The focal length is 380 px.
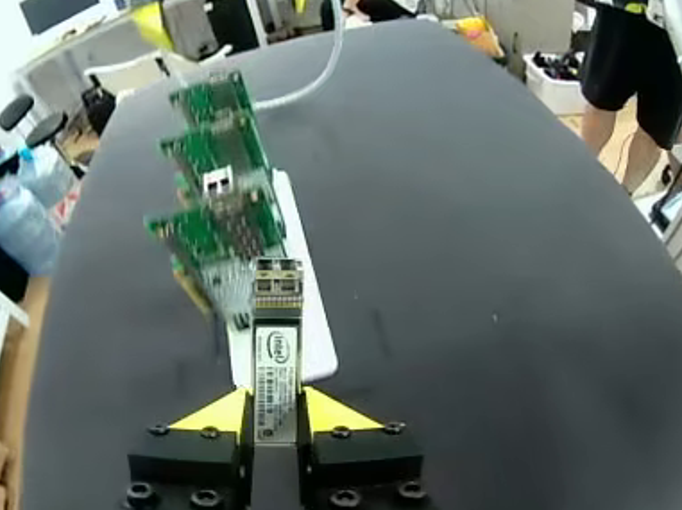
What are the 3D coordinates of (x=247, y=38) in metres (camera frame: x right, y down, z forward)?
(-0.546, -1.396, 2.081)

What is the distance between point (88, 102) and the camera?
201.3 cm

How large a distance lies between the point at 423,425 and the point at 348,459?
19.4 cm

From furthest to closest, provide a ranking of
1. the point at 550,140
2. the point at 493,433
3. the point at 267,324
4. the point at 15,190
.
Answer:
the point at 15,190, the point at 550,140, the point at 493,433, the point at 267,324

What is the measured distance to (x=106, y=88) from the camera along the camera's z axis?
1240 mm

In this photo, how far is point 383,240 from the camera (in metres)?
0.341

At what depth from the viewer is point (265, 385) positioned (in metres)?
0.102

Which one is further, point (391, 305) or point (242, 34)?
point (242, 34)

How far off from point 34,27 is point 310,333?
307.3cm

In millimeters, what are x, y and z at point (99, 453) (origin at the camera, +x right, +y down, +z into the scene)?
(-191, 169, 232)

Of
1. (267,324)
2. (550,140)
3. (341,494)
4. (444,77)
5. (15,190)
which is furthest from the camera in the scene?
(15,190)

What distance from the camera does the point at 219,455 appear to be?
0.220ft

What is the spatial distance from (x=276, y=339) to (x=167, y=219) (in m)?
0.109

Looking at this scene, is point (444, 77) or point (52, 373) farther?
point (444, 77)

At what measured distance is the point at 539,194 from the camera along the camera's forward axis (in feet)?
1.171

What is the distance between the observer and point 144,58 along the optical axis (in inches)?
43.83

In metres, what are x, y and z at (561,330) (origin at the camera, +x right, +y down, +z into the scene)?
(0.184, 0.060, 0.268)

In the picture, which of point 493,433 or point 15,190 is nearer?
point 493,433

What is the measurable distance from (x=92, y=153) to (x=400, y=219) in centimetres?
237.9

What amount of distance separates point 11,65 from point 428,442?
3059 millimetres

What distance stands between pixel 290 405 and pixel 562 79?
2087 mm

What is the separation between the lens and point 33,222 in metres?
1.223

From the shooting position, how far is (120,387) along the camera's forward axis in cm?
27.1
